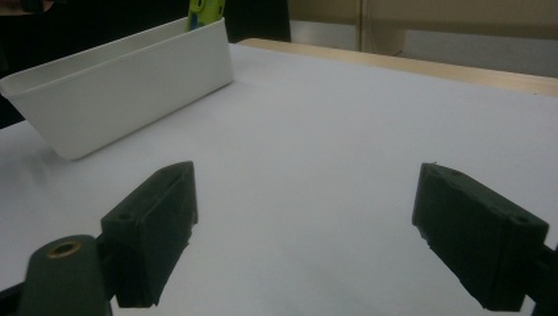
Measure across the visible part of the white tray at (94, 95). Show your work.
Actual size ≈ 25.6 cm
Edge pixels: (29, 121), (229, 55)
Size in pixels = √((229 − 29)² + (121 − 55)²) = 211 px
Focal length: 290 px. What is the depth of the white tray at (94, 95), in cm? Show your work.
Depth = focal length × actual size ÷ size in pixels = 290 × 25.6 ÷ 211 = 35.2 cm
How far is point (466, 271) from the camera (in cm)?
7.7
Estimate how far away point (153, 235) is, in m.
0.067
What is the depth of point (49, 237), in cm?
25.5
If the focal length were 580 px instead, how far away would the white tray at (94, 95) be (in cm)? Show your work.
Depth = focal length × actual size ÷ size in pixels = 580 × 25.6 ÷ 211 = 70.4 cm
